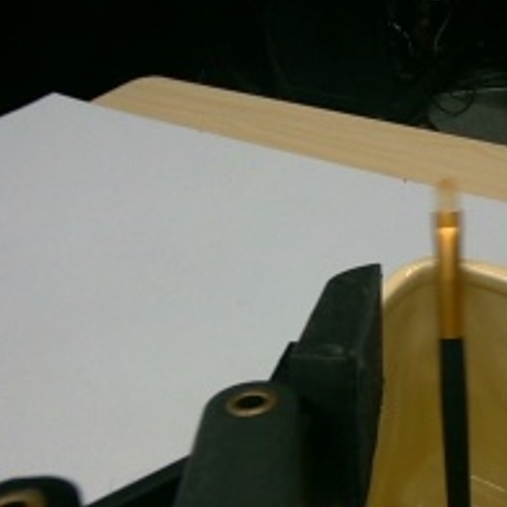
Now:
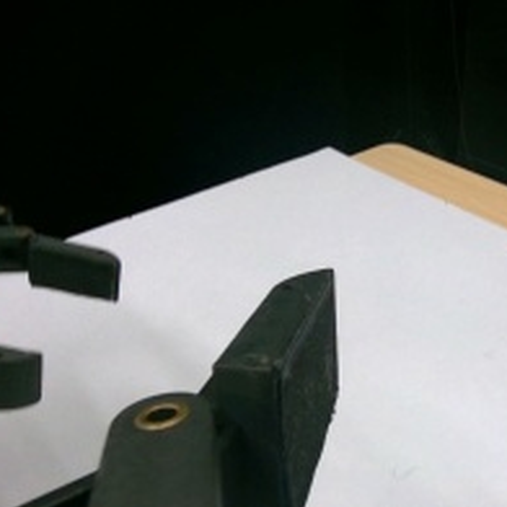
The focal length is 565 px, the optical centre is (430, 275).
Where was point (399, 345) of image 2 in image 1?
[129, 317]
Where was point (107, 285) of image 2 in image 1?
moved
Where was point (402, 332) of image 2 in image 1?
[134, 300]
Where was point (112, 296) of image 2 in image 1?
out of view
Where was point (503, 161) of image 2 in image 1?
[328, 86]
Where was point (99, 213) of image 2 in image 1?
out of view
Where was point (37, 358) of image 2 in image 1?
out of view
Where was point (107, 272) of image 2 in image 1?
moved
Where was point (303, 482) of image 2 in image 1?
on the gripper
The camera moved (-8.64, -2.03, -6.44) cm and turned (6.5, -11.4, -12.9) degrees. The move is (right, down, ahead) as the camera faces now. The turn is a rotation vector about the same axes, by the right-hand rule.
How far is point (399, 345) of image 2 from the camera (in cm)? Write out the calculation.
In image 1: (129, 317)
Lens distortion: small
Without the rotation = (129, 317) rotated by (-6.5, 11.4, 12.9) degrees = (250, 324)
Disparity in x = 250 - 399 = -149 px
Pixels from centre = 250 - 430 = -180 px
Depth = (focal length * move right - pixels from centre * move ahead) / disparity = (565 * (-8.64) - (-180) * (-6.44)) / (-149) = (-4881.6 - 1159.2) / (-149) = -6040.8 / (-149) = 40.5 cm
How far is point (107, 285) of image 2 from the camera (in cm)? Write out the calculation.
In image 1: it moved, so can't triangulate
Depth by eye: about 26.0 cm
